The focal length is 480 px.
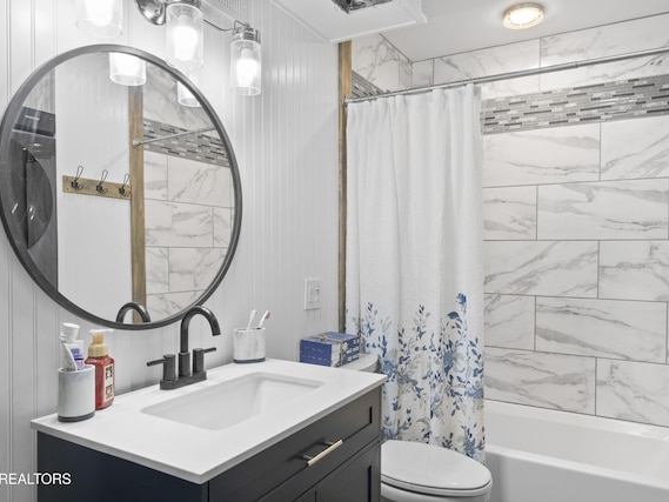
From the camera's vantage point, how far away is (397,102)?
2149mm

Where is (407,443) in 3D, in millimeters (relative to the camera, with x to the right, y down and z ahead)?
(306, 811, 2023)

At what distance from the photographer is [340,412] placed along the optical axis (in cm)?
129

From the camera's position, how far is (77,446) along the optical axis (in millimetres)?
1014

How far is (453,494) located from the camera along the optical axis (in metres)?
1.66

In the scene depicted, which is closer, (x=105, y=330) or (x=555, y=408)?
(x=105, y=330)

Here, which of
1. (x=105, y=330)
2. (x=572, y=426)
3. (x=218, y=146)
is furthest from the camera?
(x=572, y=426)

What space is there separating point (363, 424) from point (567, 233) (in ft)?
6.10

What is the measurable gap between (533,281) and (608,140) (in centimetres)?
86

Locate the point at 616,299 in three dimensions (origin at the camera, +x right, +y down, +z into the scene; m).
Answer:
(1.50, 0.26, 2.55)

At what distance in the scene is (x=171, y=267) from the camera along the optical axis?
1.44 metres

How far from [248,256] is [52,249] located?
709mm

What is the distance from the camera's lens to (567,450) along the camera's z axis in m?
2.52

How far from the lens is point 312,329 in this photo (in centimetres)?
212

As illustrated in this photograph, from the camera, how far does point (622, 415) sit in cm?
252

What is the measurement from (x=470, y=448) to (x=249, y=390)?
101cm

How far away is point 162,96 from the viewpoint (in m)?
1.41

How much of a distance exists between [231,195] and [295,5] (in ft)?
2.81

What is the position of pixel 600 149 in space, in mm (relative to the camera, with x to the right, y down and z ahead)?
(1437, -547, 2588)

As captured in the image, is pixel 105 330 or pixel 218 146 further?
pixel 218 146

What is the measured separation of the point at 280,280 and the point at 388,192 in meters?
0.64

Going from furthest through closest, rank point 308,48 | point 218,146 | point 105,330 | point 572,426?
1. point 572,426
2. point 308,48
3. point 218,146
4. point 105,330

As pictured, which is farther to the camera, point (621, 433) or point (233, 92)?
point (621, 433)
